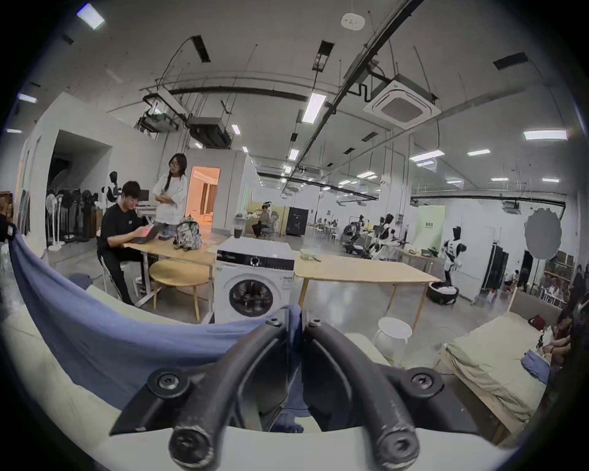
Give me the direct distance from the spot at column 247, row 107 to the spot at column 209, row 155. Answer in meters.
2.573m.
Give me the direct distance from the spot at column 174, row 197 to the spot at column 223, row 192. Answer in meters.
4.375m.
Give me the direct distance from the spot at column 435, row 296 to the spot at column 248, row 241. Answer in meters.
3.563m.
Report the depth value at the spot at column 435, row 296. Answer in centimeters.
258.3cm.
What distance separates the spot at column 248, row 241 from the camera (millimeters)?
1614mm.
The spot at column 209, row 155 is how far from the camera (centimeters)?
550.2cm.
